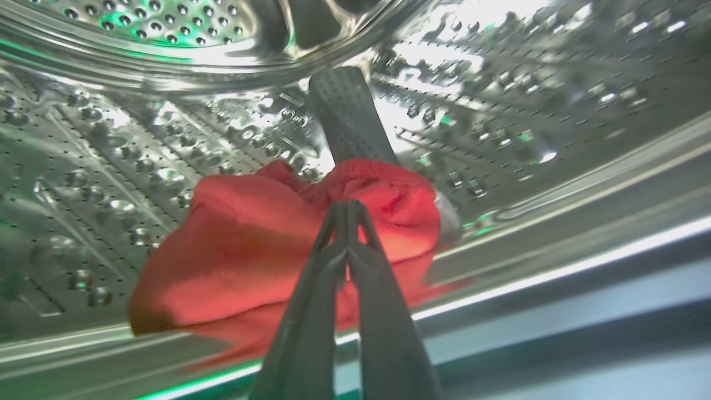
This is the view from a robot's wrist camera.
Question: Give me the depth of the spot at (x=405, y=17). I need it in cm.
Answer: 29.7 cm

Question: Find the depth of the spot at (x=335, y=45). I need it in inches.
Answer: 12.5 in

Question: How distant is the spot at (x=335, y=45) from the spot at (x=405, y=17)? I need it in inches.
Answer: 3.3 in

